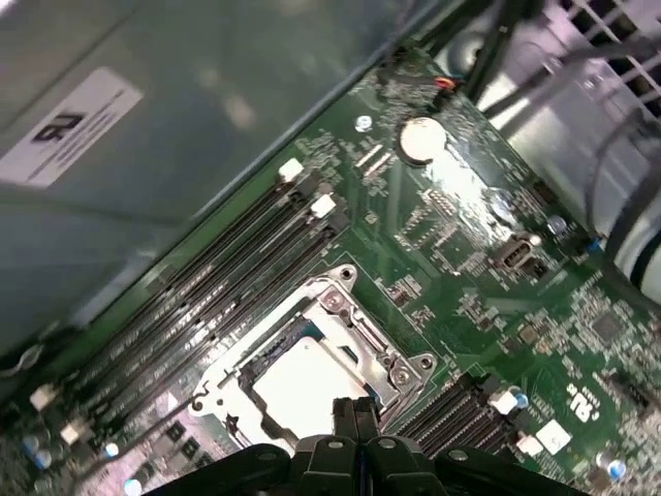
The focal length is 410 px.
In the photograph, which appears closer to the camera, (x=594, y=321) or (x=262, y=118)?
(x=262, y=118)

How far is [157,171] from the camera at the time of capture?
12.3 cm

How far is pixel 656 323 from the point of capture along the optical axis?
191 mm

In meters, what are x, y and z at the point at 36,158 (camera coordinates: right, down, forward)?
(-0.058, -0.019, 0.080)

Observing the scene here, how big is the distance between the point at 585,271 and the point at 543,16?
0.129 m

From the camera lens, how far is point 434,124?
7.27 inches

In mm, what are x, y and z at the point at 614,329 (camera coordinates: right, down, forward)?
(134, 36, 191)

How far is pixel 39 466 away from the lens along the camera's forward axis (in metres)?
0.195

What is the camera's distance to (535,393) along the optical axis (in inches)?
7.58

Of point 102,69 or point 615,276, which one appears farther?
point 615,276

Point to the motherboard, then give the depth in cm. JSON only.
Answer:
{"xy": [465, 239], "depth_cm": 19.1}

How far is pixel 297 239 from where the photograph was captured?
190 millimetres

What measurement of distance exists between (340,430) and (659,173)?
0.429 ft

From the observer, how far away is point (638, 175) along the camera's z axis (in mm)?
203

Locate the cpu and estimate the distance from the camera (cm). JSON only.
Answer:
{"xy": [300, 384], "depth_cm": 18.5}

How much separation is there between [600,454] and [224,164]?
0.216 metres

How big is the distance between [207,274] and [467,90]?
154mm

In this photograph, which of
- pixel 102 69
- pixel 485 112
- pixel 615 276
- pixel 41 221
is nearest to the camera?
pixel 102 69

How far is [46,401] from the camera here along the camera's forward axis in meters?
0.177
